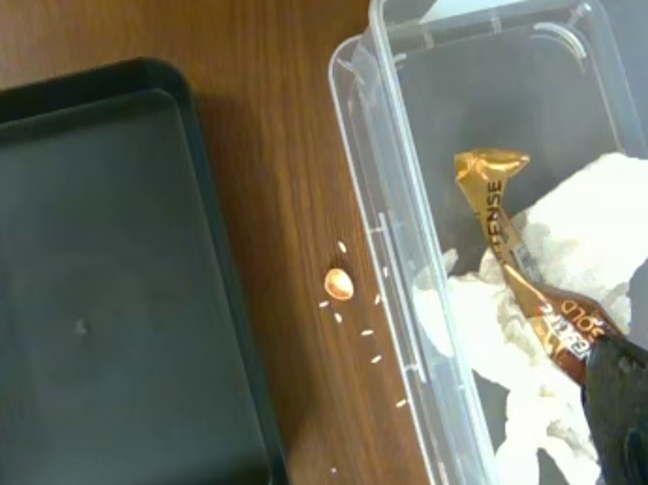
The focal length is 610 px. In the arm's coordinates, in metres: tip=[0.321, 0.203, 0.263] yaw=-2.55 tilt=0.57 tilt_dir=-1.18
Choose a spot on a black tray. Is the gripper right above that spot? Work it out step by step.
Black tray: at (27, 202)
Spot straight below the gripper: (234, 260)
Gap right in the picture ≈ -0.120 m
Gap up in the picture ≈ 0.031 m
Picture right, in the arm's axes = (cos(yaw), sin(yaw)) = (cos(-2.55), sin(-2.55)) = (-0.830, -0.558)
Picture up, in the arm's axes = (-sin(yaw), cos(yaw)) = (0.558, -0.830)
Move = gap right × picture right + gap up × picture up = -0.120 × (-0.830, -0.558) + 0.031 × (0.558, -0.830) = (0.117, 0.041) m
Goal = tip + move = (0.321, 0.203) + (0.117, 0.041) = (0.438, 0.244) m
Distance to move = √(0.117² + 0.041²) = 0.124 m
Lined up (within 0.02 m)? 0.124 ≥ 0.02, so no
